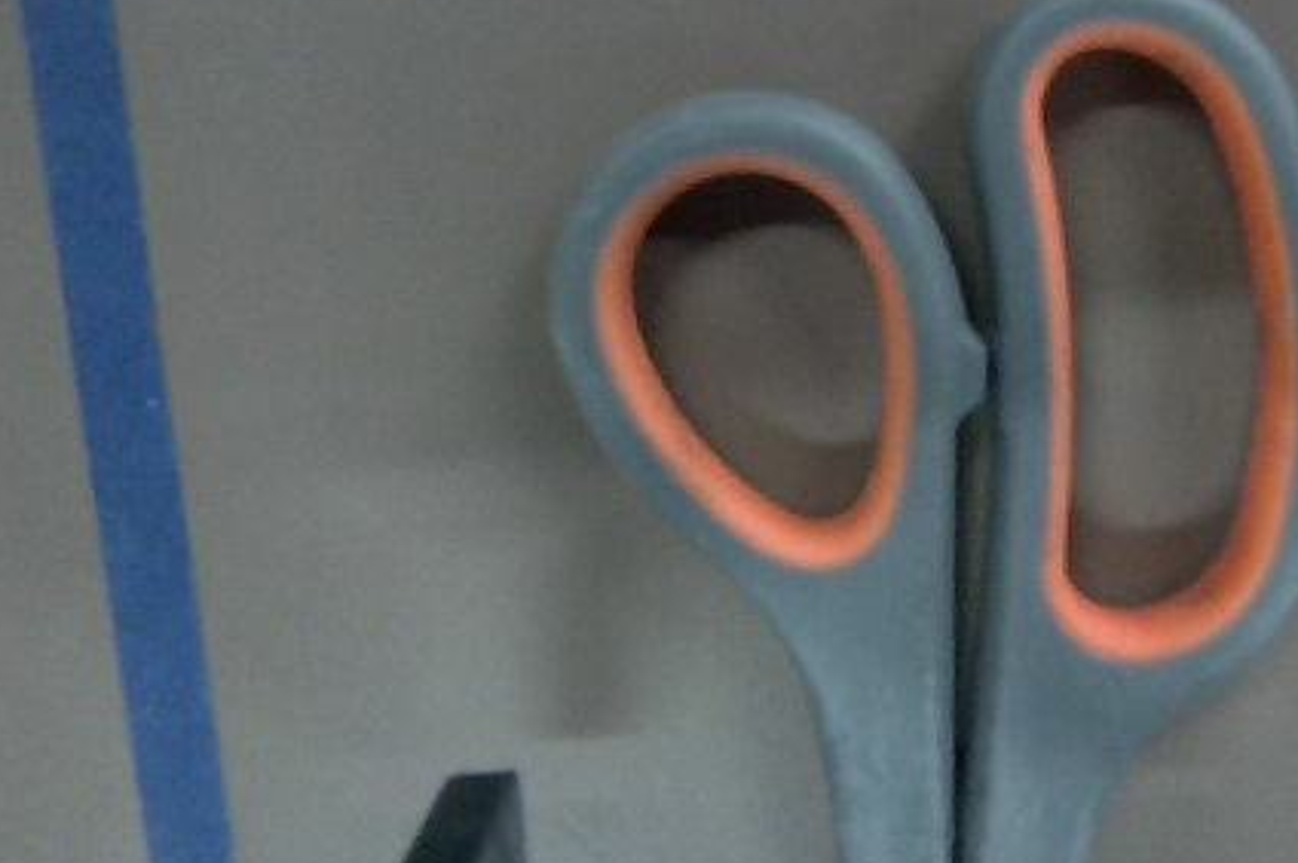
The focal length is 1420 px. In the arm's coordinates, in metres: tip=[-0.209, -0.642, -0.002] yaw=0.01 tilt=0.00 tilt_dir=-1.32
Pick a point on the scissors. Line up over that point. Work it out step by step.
Scissors: pixel (916, 693)
Spot straight below the gripper: (920, 810)
Offset right in the picture ≈ -0.001 m
Offset up in the picture ≈ 0.018 m
Picture right, in the arm's axes = (cos(yaw), sin(yaw)) = (cos(0.01), sin(0.01)) = (1.000, 0.010)
Picture up, in the arm's axes = (-sin(yaw), cos(yaw)) = (-0.010, 1.000)
Move = offset right · picture right + offset up · picture up = -0.001 · (1.000, 0.010) + 0.018 · (-0.010, 1.000) = (-0.001, 0.018) m
Target = tip + move = (-0.209, -0.642) + (-0.001, 0.018) = (-0.210, -0.624) m
Distance to move = √((-0.001)² + 0.018²) = 0.018 m
Lined up to begin with (within 0.02 m)? 0.018 < 0.02, so yes
